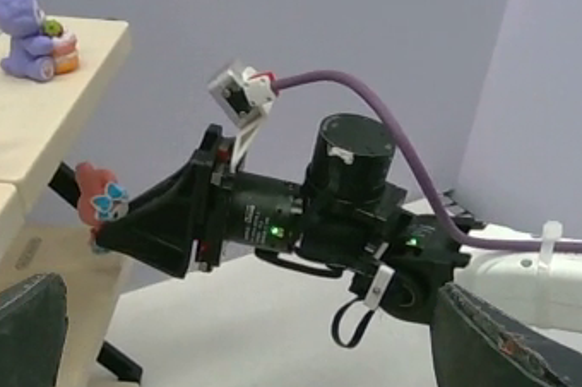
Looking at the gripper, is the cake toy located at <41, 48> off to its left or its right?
left

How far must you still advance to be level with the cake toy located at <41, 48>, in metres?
0.230 m

